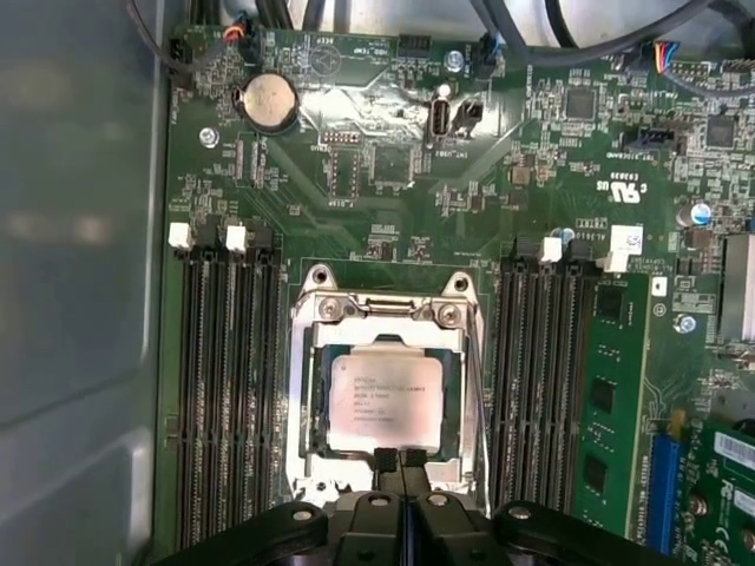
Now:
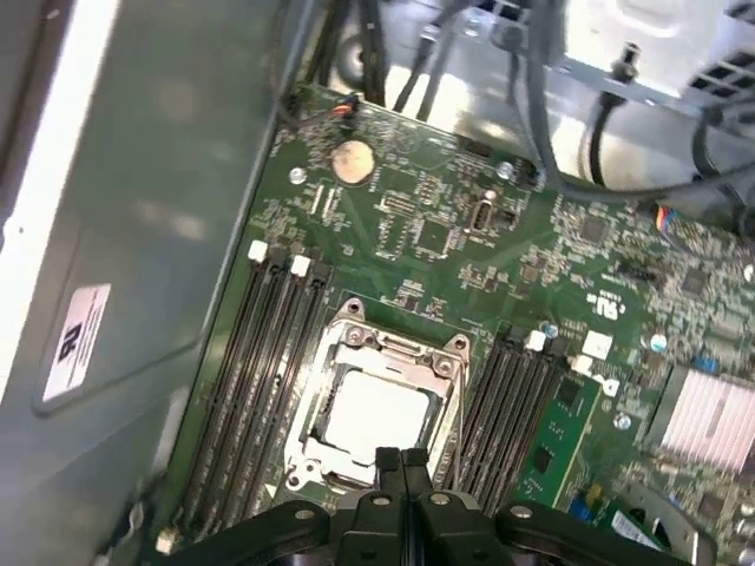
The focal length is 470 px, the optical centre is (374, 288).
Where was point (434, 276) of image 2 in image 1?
[406, 211]
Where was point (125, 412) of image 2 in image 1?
[32, 475]
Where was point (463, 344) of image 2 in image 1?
[464, 284]
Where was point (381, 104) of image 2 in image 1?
[286, 27]
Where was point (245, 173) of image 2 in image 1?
[140, 146]
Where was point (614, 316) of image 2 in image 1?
[636, 199]
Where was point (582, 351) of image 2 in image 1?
[611, 251]
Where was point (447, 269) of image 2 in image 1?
[419, 198]
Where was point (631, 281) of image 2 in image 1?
[644, 151]
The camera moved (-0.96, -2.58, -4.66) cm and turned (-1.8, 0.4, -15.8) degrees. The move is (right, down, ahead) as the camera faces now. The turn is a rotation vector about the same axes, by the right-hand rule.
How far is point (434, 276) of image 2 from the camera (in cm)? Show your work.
Match in image 1: (406, 211)
Lens distortion: small
Corrected for the turn = (406, 211) rotated by (1.8, -0.4, 15.8) degrees = (425, 207)
Shift in y = 207 - 276 = -69 px
Pixels from centre = 207 - 288 = -81 px
Depth = (focal length * move down - pixels from centre * move ahead) / shift = (470 * (-2.58) - (-81) * (-4.66)) / (-69) = (-1212.6 - 377.46) / (-69) = -1590.06 / (-69) = 23.0 cm
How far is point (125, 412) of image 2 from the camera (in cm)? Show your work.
Match in image 1: (32, 475)
Lens distortion: small
Corrected for the turn = (32, 475) rotated by (1.8, -0.4, 15.8) degrees = (-6, 360)
Shift in x = -6 - 125 = -131 px
Pixels from centre = -6 - 374 = -380 px
Depth = (focal length * move right - pixels from centre * move ahead) / shift = (470 * (-0.96) - (-380) * (-4.66)) / (-131) = (-451.2 - 1770.8) / (-131) = -2222 / (-131) = 17.0 cm
